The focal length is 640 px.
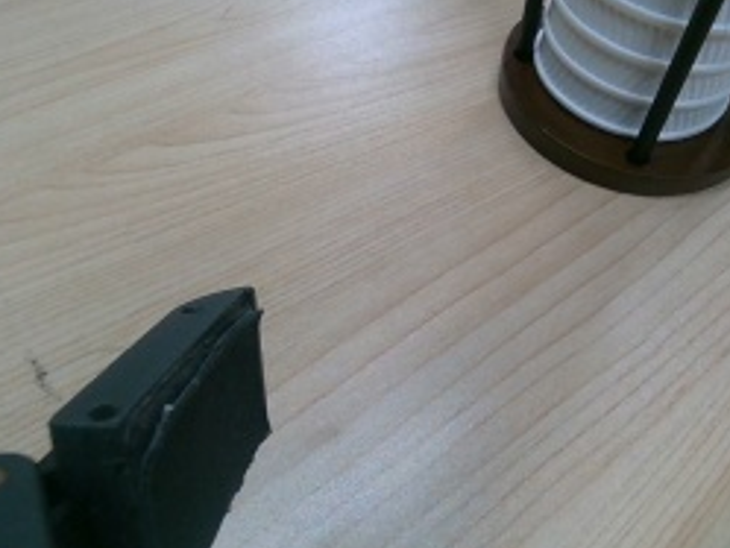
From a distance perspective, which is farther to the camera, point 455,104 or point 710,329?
point 455,104

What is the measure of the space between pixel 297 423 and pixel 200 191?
9.0cm

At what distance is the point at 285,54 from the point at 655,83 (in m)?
0.143

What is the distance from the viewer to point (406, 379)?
0.183 metres

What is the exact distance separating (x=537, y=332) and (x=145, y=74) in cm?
17.6

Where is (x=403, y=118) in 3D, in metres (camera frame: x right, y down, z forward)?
(0.015, -0.059, 0.243)

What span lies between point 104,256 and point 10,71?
0.097m

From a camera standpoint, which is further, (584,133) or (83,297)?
(584,133)

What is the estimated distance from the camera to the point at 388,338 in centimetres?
19.1

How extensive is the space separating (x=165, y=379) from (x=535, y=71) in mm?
211

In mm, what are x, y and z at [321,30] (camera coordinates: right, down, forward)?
(-17, -101, 271)

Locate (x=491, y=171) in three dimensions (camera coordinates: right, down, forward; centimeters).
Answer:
(4.6, -3.7, 22.9)

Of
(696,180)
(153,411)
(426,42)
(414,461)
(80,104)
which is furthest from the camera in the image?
(426,42)

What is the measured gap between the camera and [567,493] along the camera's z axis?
16.4 centimetres

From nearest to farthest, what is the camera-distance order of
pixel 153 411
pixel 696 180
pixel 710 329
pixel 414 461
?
pixel 153 411, pixel 414 461, pixel 710 329, pixel 696 180

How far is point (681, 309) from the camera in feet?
0.644

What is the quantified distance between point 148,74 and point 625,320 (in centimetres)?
19.7

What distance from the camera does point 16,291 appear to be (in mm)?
200

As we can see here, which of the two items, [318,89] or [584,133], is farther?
[318,89]

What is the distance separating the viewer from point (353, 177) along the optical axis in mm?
226

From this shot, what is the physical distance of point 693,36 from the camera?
0.568ft

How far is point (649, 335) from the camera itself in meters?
0.191

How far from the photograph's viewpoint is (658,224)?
216mm
